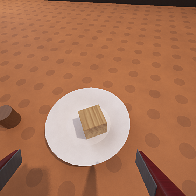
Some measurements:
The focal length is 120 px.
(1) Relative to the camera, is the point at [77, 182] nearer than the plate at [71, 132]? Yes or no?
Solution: yes
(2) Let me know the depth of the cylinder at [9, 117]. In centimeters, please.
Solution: Approximately 20.9 centimeters.
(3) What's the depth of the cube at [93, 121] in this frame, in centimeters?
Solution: Roughly 18.3 centimeters from the viewpoint.
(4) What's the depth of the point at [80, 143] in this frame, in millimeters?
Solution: Looks like 200 millimeters.
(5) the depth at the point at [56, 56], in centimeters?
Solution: Maybe 37.0 centimeters.
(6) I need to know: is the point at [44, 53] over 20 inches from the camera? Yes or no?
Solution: no
